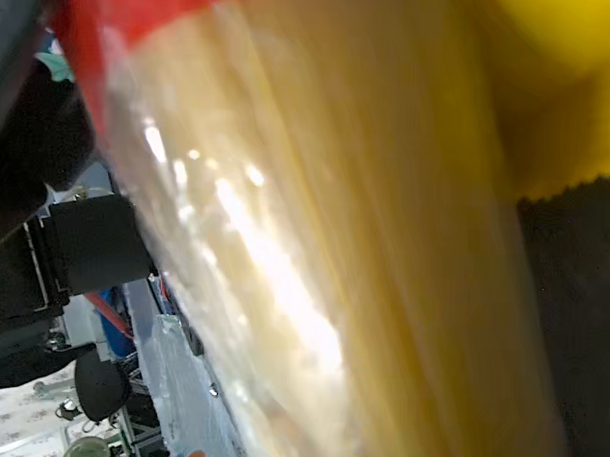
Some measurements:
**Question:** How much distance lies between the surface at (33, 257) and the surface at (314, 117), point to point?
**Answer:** 14.9 inches.

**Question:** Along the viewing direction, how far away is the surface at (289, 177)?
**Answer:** 2.3 inches.

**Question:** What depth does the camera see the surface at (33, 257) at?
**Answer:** 15.5 inches.

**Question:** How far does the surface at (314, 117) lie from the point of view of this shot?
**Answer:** 2.2 inches.

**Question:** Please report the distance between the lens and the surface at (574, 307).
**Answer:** 3.2 inches.

